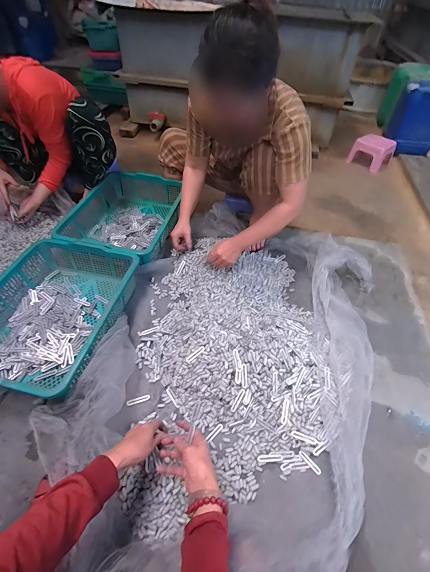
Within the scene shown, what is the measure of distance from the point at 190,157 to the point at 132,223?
35.3 centimetres

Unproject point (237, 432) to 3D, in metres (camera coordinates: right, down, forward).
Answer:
(0.055, 0.361, 0.691)

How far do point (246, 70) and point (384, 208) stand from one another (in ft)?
4.771

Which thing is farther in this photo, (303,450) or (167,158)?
(167,158)

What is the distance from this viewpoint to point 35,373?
770mm

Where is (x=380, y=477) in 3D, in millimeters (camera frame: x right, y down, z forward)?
(387, 449, 658)

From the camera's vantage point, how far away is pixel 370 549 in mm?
570

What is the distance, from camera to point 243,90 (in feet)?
2.443

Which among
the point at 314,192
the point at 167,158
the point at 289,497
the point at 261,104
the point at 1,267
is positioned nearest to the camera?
the point at 289,497

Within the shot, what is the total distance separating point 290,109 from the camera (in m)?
0.813

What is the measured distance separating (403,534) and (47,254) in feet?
4.057

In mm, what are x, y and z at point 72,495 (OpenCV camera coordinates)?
(-202, 298, 398)

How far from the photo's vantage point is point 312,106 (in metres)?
2.210

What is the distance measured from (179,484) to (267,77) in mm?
973

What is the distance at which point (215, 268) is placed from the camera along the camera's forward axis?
101.2 cm

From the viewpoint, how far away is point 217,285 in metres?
0.971

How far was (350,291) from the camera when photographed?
3.278ft

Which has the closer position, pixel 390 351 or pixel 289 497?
pixel 289 497

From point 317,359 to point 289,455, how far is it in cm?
25.1

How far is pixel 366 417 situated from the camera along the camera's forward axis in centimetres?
69.4

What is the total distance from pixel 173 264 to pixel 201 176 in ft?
1.186

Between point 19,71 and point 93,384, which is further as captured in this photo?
point 19,71

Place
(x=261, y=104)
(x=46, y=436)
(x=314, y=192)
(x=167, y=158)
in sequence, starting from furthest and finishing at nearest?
(x=314, y=192)
(x=167, y=158)
(x=261, y=104)
(x=46, y=436)
